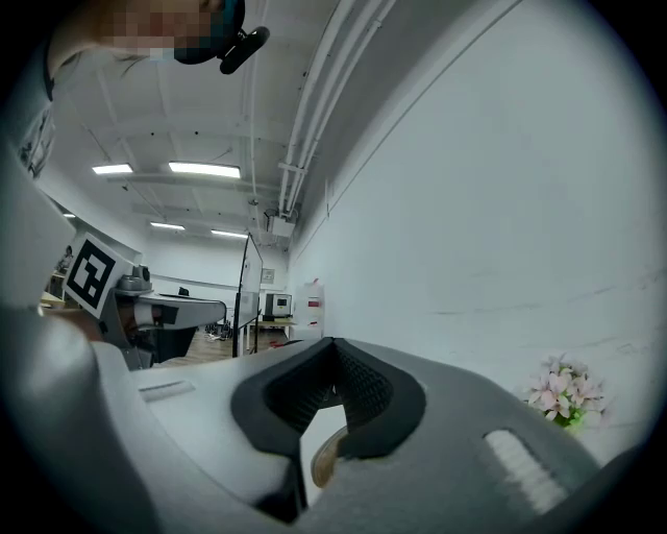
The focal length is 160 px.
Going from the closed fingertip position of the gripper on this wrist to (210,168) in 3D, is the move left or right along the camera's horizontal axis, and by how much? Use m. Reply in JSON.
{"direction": "left", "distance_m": 1.707}

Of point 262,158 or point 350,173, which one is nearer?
point 350,173

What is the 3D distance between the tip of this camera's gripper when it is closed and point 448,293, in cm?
53.5

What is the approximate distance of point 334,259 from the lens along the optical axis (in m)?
1.480

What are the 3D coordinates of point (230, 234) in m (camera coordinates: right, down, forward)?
(-2.744, -0.758, 3.700)

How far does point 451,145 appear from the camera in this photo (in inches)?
17.88

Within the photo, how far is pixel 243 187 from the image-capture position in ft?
9.335

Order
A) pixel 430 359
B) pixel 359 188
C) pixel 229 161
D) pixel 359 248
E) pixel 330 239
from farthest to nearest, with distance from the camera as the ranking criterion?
pixel 229 161 → pixel 330 239 → pixel 359 188 → pixel 359 248 → pixel 430 359

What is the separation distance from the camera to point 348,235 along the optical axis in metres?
1.253

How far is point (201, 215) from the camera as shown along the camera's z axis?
3541 millimetres

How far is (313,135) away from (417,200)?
1.383m

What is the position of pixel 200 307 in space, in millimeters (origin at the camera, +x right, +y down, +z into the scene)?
(-142, 47, 135)

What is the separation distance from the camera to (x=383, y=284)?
2.627ft

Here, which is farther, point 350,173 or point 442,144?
point 350,173

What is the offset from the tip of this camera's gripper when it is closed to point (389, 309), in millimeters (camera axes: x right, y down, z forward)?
(271, 172, 621)

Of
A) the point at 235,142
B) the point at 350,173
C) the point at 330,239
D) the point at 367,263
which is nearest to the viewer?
the point at 367,263

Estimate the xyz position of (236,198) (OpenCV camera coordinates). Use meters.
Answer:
(-2.259, -1.468, 3.127)

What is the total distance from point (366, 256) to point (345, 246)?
33.8 centimetres

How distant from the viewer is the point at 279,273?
16.211 ft

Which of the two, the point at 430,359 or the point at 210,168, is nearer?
the point at 430,359

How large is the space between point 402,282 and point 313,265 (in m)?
1.598

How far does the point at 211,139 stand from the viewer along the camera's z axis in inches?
71.98

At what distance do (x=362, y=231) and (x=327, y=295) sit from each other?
745 millimetres

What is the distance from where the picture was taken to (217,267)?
4282 mm

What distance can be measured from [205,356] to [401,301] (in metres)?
3.172

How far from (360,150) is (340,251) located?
3.192 feet

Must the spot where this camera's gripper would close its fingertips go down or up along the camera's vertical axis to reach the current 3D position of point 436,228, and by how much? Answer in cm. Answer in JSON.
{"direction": "up", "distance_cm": 18.3}
